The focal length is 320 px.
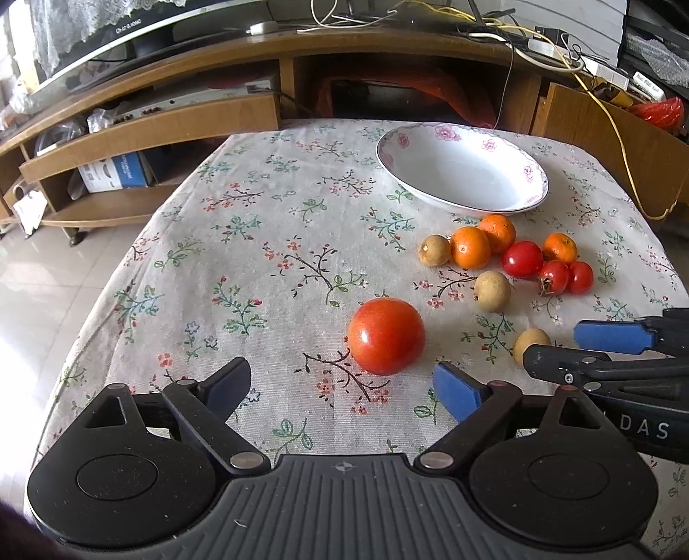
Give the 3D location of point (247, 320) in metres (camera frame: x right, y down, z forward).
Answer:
(-0.065, 0.020, 0.211)

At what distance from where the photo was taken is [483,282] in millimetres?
208

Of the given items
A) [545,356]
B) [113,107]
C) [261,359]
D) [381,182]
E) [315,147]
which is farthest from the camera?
[113,107]

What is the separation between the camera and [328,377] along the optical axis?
0.613 ft

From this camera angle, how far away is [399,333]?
0.166 meters

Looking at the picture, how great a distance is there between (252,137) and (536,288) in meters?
0.398

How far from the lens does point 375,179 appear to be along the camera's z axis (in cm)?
32.4

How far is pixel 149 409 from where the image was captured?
0.076 meters

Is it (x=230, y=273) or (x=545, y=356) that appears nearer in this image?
(x=545, y=356)

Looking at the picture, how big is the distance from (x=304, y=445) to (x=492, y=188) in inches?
11.80

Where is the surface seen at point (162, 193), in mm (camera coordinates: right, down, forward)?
(-386, -208, 586)

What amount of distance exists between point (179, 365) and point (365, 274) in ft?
0.483

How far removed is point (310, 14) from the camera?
0.600 m

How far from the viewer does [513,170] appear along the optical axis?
1.027 ft

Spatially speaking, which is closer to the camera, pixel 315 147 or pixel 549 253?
pixel 549 253

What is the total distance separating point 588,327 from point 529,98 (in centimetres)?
50.0

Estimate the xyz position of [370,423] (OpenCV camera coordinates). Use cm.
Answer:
(1.5, 7.4, 16.9)

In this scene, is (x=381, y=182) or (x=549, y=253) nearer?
(x=549, y=253)

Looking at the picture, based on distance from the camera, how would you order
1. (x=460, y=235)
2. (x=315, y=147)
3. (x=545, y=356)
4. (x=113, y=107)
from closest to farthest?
(x=545, y=356) < (x=460, y=235) < (x=315, y=147) < (x=113, y=107)

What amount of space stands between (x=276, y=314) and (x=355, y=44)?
1.233ft

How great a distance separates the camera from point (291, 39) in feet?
1.082

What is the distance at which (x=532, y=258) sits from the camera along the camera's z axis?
21.9cm

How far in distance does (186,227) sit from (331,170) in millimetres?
166
